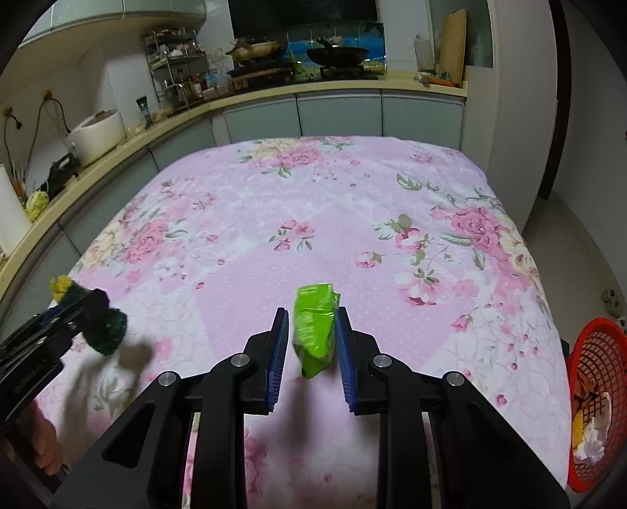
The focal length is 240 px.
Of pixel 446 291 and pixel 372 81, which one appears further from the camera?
pixel 372 81

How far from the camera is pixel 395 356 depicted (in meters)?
0.14

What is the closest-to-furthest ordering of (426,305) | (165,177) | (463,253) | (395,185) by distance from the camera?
(426,305) < (463,253) < (395,185) < (165,177)

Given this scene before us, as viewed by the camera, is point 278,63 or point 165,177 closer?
point 165,177

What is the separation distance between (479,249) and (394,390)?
7.42 inches

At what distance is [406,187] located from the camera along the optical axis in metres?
0.28

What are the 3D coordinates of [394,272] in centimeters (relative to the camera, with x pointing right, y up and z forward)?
(6.8, -1.2, 19.1)

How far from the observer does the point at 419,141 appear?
36.00 inches

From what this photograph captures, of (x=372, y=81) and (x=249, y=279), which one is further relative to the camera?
(x=372, y=81)

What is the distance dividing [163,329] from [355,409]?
18.4cm

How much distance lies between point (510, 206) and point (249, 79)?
144.7cm

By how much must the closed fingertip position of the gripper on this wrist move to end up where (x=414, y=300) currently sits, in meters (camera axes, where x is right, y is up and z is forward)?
(0.077, 0.004, 0.040)

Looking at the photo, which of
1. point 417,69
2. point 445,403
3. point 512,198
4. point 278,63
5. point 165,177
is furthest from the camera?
point 417,69

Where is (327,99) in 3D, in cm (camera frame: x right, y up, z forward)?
(6.6, 66.5, 85.7)

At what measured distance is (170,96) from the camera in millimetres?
972

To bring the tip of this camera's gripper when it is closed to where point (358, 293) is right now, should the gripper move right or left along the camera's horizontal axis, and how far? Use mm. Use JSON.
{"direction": "right", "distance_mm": 36}

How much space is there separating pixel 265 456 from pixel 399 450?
0.11 metres

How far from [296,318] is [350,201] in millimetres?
180

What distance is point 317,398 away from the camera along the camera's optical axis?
0.428 ft

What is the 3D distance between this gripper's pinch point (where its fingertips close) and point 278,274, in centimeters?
8.7

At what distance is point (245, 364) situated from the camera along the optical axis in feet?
0.24

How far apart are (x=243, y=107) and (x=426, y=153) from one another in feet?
3.00

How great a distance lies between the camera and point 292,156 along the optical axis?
1.258 feet

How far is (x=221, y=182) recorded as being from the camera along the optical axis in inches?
14.00

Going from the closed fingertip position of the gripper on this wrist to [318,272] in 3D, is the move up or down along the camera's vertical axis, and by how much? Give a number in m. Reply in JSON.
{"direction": "up", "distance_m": 0.024}

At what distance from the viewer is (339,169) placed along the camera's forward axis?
32.9cm

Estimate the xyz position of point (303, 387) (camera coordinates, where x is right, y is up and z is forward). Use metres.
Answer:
(-0.005, -0.082, 0.136)
